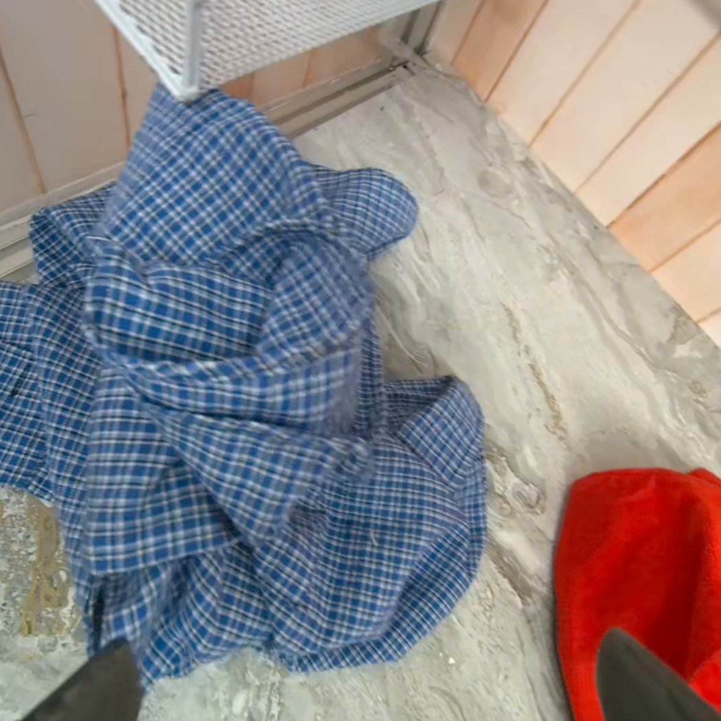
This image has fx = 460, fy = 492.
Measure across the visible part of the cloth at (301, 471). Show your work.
Physical span ≈ 30.3 cm
Edge pixels: (36, 213), (447, 613)
Span in pixels = √((447 - 36)² + (613 - 213)²) = 574 px
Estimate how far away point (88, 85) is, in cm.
29.6
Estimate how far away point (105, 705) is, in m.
0.081
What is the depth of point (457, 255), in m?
0.390
